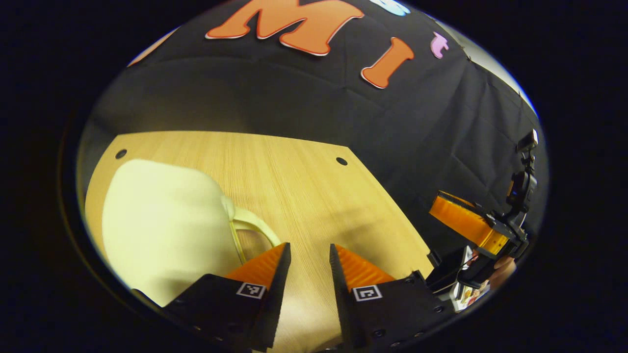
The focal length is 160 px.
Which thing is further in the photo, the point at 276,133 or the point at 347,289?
the point at 276,133

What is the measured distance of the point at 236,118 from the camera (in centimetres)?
46.4

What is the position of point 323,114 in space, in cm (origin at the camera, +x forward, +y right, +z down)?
(56.9, 3.9, -28.8)

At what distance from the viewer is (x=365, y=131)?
2.382ft

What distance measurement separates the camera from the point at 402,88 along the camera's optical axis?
1.703 feet

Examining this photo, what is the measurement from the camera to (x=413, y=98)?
23.05 inches

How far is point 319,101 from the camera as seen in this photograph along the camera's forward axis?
0.517 metres

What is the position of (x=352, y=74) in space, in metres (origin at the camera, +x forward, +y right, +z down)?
(0.433, 0.138, -0.427)

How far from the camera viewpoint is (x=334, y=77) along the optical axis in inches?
17.37

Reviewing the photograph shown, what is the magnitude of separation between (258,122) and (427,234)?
1.347 meters

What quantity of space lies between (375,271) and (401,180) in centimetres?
85.5

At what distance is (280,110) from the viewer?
1.658 ft

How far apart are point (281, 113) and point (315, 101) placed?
0.136 meters

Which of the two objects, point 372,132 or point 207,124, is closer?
point 207,124

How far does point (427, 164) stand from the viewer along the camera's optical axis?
697 mm

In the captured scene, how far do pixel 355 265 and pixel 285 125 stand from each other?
583 mm

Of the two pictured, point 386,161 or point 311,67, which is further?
point 386,161

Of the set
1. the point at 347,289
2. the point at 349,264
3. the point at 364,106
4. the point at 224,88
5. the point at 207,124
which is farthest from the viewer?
the point at 364,106

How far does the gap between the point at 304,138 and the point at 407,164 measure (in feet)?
1.873

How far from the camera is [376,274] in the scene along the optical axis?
0.084 m

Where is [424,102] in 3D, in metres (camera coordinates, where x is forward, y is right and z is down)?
(0.594, 0.598, -0.473)

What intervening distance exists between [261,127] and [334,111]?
294 mm

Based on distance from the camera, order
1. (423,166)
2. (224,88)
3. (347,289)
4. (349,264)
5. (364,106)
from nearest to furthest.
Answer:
(347,289), (349,264), (224,88), (364,106), (423,166)
